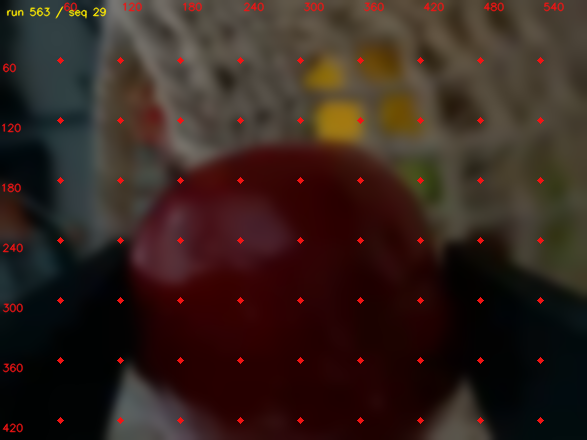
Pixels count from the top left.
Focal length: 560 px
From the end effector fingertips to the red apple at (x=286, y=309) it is 3.0 cm.
